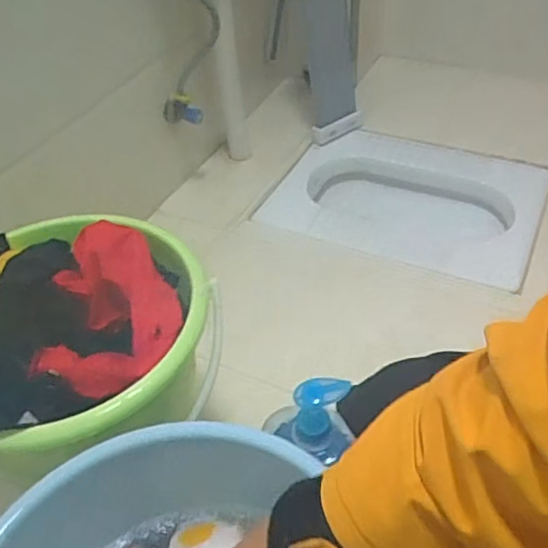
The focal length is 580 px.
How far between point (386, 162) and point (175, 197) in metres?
0.47

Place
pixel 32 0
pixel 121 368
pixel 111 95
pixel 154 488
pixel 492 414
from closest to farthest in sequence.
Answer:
pixel 492 414 < pixel 121 368 < pixel 154 488 < pixel 32 0 < pixel 111 95

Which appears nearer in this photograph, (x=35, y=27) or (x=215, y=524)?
(x=215, y=524)

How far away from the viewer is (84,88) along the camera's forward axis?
106.9 centimetres

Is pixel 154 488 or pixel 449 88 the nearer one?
pixel 154 488

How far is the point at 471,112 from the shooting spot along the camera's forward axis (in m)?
1.51

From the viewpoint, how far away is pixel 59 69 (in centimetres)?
103.1

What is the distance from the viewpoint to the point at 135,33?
1.03 m

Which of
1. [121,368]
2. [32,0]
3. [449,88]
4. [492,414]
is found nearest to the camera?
[492,414]

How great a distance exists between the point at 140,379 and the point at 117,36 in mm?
711

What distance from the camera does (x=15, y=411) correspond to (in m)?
0.55

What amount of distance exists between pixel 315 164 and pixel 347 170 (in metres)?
0.08

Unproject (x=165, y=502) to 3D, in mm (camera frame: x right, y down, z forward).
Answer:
(-143, 302, 770)

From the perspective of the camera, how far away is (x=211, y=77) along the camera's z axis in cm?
122.6

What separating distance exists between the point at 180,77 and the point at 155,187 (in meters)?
0.23

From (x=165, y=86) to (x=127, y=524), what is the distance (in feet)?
2.62

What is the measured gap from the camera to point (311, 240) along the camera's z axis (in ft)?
3.69

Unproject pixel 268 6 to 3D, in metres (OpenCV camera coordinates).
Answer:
(-0.011, -0.600, 1.307)

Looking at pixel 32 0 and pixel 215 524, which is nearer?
pixel 215 524

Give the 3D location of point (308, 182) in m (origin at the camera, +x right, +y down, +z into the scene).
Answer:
(0.073, -0.198, 1.255)

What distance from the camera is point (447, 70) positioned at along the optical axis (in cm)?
146.7

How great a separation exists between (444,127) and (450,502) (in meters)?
1.40

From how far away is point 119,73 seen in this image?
3.553 feet
